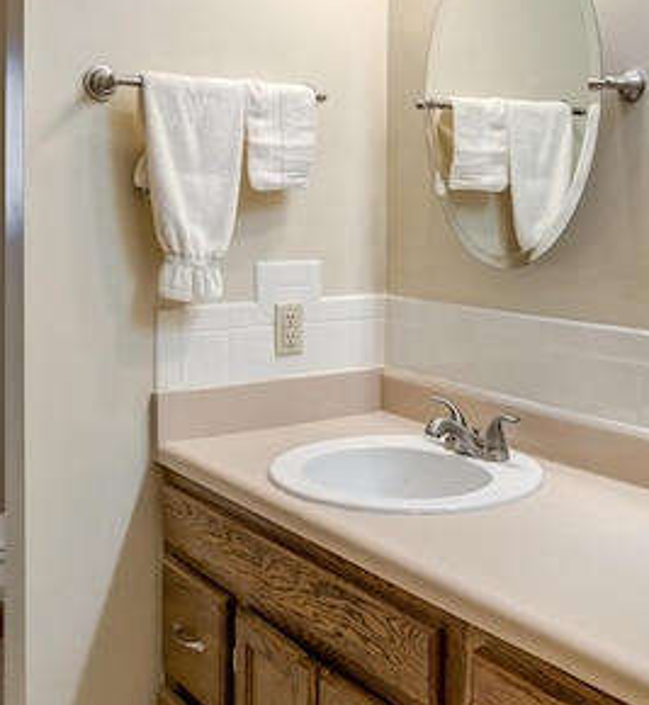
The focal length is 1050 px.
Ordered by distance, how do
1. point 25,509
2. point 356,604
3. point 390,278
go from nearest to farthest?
point 356,604
point 25,509
point 390,278

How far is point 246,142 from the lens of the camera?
202 centimetres

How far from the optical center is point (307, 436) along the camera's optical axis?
2.05 metres

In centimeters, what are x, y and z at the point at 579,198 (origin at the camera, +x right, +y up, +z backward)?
(44, 26, -178)

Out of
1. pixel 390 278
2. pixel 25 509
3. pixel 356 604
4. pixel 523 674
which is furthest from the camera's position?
pixel 390 278

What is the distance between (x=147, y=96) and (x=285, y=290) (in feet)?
1.60

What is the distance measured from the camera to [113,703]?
2046 millimetres

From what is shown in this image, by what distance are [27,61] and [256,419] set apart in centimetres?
79

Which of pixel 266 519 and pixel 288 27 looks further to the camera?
pixel 288 27

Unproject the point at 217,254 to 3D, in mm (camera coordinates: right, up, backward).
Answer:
(-197, 183, -1968)

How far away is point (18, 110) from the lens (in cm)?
187

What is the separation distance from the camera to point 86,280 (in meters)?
1.94

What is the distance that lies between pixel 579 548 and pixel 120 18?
125cm

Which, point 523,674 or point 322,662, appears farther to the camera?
point 322,662

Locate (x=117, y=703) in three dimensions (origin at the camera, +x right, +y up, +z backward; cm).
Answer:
(-40, -68, -205)

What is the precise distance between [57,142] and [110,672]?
39.3 inches

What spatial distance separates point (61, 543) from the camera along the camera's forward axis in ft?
6.43

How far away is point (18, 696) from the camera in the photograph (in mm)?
1984

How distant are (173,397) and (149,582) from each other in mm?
368

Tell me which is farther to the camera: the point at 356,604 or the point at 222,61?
the point at 222,61

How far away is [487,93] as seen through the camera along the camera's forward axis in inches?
77.4

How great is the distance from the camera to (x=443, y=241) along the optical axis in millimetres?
2142

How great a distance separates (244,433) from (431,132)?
0.71 metres
